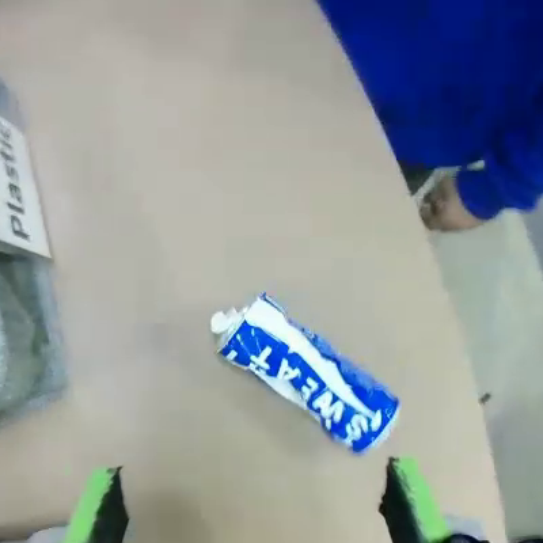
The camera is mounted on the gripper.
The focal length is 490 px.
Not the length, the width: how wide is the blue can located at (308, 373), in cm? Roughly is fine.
It's about 5 centimeters across.
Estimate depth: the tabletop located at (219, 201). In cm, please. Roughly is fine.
Approximately 36 centimeters.
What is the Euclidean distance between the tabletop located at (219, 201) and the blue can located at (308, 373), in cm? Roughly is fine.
15 centimeters
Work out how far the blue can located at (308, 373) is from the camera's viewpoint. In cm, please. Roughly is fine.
Estimated at 31 centimeters.
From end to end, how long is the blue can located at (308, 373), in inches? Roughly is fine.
About 5 inches.
